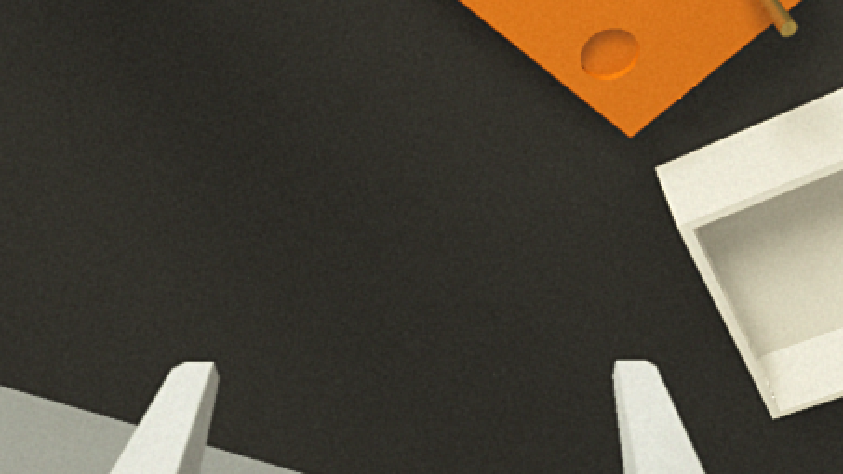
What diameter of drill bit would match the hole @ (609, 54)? 0.02 meters
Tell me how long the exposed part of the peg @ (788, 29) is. 0.05 meters
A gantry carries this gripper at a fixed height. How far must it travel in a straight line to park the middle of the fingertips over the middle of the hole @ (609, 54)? 0.10 meters
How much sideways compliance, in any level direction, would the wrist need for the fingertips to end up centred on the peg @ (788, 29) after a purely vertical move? 0.12 meters
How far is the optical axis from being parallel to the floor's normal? 44 degrees
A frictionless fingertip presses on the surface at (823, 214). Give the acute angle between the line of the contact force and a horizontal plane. 90 degrees
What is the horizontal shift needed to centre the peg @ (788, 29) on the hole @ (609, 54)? 0.06 meters
